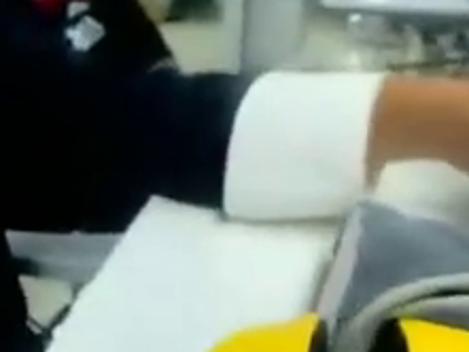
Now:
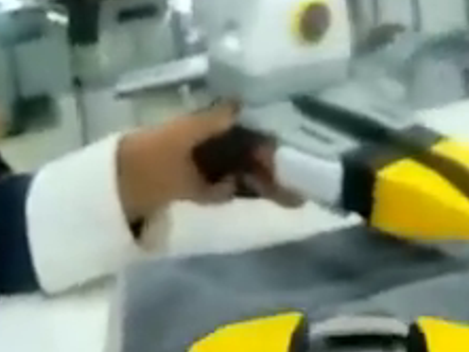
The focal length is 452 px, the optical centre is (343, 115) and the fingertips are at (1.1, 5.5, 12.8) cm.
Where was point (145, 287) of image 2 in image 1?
[383, 240]
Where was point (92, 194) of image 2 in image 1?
[332, 130]
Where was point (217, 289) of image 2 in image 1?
out of view
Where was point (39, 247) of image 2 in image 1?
[239, 165]
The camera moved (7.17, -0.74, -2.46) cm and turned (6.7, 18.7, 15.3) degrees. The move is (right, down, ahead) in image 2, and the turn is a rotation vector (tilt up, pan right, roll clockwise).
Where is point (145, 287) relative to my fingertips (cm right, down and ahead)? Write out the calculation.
In image 1: (383, 240)
Lens distortion: too large to triangulate
Depth by eye ≈ 18.5 cm
Right of the camera ≈ -9.2 cm
Down from the camera ≈ 8.0 cm
Offset = (right, down, depth) - fingertips = (-9.2, 8.0, 18.5) - (1.1, 5.5, 12.8) = (-10.3, 2.5, 5.7) cm
Between the fingers? no
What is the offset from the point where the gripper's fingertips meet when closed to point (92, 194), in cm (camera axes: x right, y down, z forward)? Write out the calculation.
In image 1: (332, 130)
Lens distortion: too large to triangulate
Depth by eye ≈ 25.6 cm
Right of the camera ≈ -16.2 cm
Down from the camera ≈ 5.1 cm
Offset = (right, down, depth) - fingertips = (-16.2, 5.1, 25.6) - (1.1, 5.5, 12.8) = (-17.3, -0.4, 12.8) cm
Between the fingers? no
